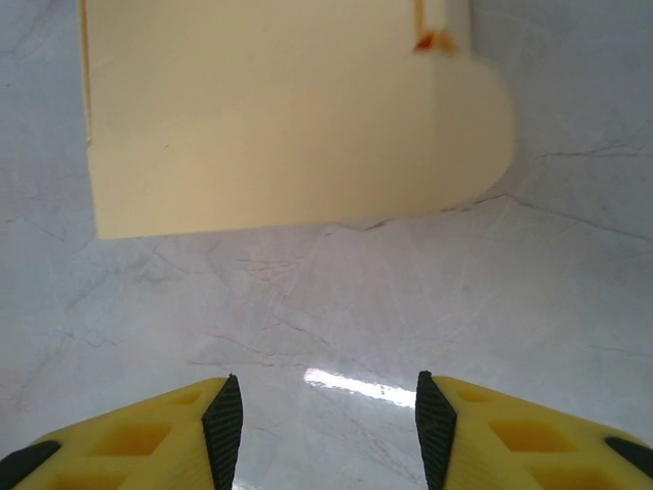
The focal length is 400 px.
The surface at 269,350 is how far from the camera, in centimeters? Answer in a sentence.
Relative to the camera, the surface at 269,350 sits at a depth of 19.0cm.

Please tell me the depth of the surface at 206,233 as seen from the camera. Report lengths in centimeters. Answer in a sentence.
Looking through the camera, the surface at 206,233 is about 20.4cm away.

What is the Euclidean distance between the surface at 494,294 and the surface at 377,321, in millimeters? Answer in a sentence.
The surface at 494,294 and the surface at 377,321 sit about 46mm from each other.

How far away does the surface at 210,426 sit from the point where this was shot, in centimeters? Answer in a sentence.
The z-distance from the camera to the surface at 210,426 is 7.2cm.

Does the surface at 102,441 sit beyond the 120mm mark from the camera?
no

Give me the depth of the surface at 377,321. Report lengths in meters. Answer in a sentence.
The surface at 377,321 has a depth from the camera of 0.161m.

